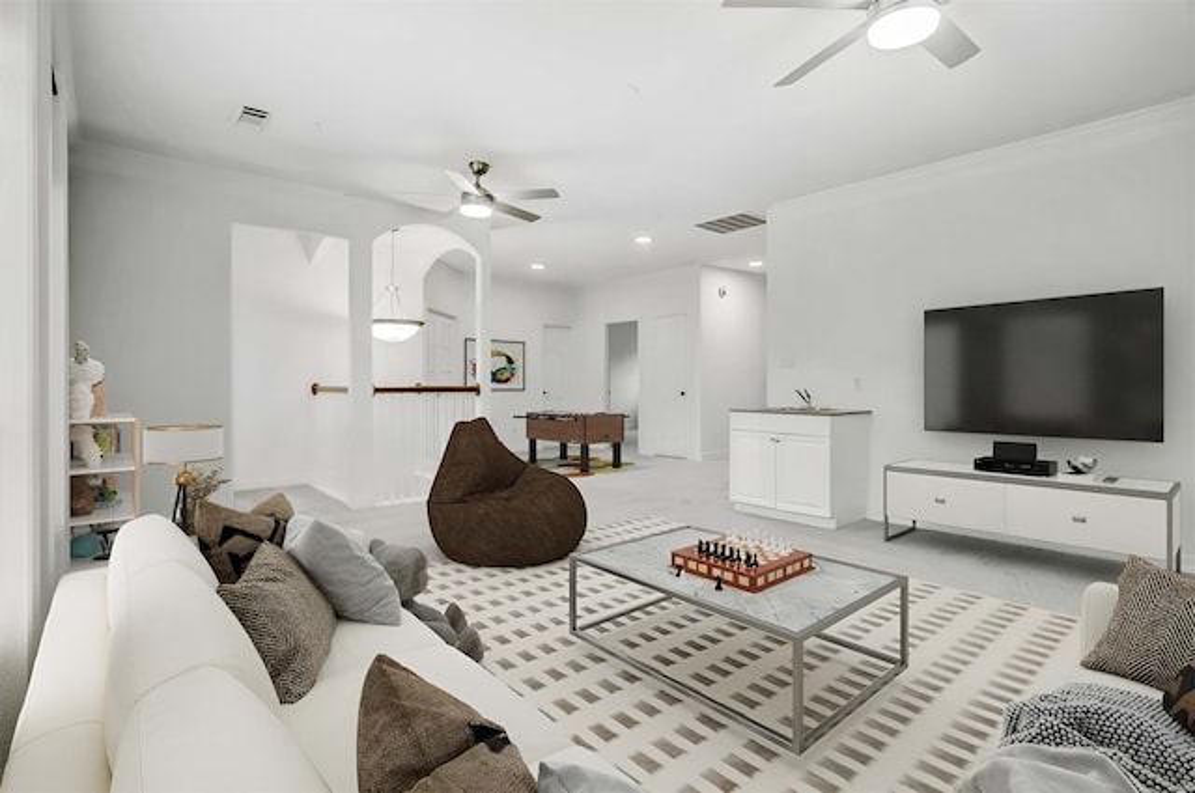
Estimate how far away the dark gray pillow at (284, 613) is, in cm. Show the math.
Edge pixels: (247, 563), (315, 685)
Actual span ≈ 34.2 cm
Span in pixels = √((315 - 247)² + (685 - 563)²) = 140 px
Focal length ≈ 600 px
Distance = focal length · actual span / span in pixels = 600 · 34.2 / 140 = 146.6 cm
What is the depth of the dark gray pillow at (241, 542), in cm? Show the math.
Edge pixels: (192, 515), (293, 515)
Actual span ≈ 30.8 cm
Span in pixels = 293 - 192 = 101 px
Distance = focal length · actual span / span in pixels = 600 · 30.8 / 101 = 183.0 cm
